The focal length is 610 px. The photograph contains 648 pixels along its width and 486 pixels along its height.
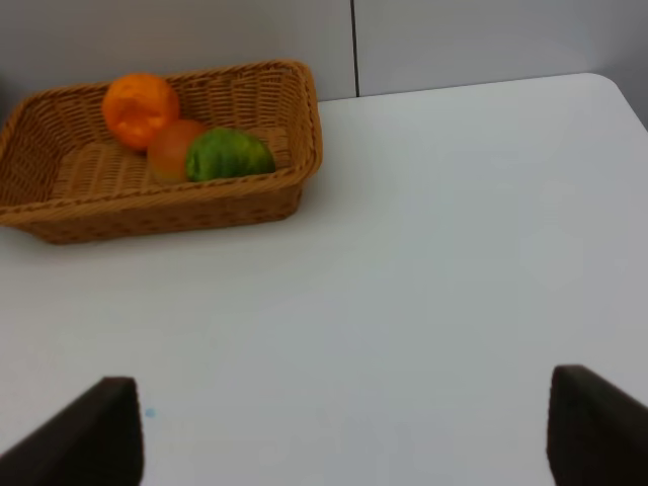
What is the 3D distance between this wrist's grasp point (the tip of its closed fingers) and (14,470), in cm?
5.9

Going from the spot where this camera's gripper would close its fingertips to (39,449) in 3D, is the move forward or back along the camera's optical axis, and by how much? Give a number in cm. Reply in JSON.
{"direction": "back", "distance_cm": 2.9}

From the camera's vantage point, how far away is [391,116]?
656 mm

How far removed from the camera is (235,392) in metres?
0.44

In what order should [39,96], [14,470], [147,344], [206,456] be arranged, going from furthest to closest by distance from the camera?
[39,96]
[147,344]
[206,456]
[14,470]

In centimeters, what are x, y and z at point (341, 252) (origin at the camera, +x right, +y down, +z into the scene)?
(1.7, 0.5, 52.4)

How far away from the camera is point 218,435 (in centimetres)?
41.7

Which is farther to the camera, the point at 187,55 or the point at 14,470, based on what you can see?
the point at 187,55

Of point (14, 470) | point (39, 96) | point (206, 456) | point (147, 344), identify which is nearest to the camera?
point (14, 470)

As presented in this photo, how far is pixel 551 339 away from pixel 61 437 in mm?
406

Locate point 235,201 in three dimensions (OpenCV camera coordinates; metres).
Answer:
(-0.073, -0.038, 0.514)

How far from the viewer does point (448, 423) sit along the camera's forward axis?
0.41m

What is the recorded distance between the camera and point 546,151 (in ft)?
1.93

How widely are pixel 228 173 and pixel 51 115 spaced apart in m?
0.24

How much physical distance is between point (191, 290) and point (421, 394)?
209 mm

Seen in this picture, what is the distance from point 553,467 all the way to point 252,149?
0.44 metres

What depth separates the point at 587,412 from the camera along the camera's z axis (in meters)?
0.10

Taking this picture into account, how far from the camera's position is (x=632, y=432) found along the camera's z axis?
9.0 cm

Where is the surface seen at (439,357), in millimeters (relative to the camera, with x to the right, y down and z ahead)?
(85, 80, 441)

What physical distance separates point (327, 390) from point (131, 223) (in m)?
0.23

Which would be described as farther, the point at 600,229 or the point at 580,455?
the point at 600,229

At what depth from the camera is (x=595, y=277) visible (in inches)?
18.77

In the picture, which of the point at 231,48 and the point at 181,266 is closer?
the point at 181,266

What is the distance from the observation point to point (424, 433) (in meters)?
0.40

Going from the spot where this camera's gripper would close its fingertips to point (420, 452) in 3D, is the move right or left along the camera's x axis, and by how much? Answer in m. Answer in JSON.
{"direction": "right", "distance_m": 0.058}

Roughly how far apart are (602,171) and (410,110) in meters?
0.20

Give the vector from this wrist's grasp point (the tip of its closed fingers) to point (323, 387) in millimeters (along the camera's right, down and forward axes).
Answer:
(-4, 69, 314)
